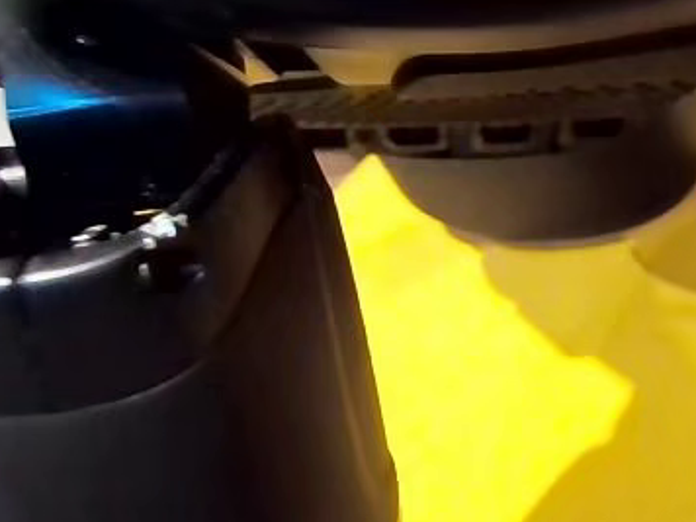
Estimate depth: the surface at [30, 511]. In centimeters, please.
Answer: about 5.6 cm
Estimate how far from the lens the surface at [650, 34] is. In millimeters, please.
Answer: about 58 mm
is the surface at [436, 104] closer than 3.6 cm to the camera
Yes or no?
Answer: no
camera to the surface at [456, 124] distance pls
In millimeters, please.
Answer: about 79 mm
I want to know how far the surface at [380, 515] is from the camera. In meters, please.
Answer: about 0.080 m
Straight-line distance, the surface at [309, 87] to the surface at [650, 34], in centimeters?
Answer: about 3.8 cm
